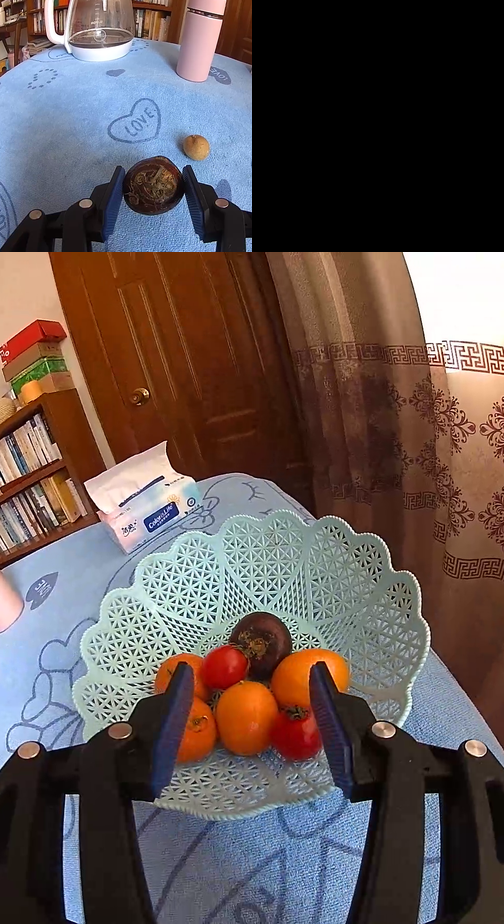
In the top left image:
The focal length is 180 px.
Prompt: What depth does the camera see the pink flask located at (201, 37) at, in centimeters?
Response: 23.9 cm.

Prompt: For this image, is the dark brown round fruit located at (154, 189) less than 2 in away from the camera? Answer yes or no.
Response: No.

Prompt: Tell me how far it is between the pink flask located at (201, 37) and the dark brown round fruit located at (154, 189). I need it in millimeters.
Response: 252 mm.

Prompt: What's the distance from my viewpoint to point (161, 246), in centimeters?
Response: 10.8 cm.

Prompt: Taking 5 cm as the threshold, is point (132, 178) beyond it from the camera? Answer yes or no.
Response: Yes.

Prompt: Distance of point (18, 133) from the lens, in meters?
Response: 0.185 m.

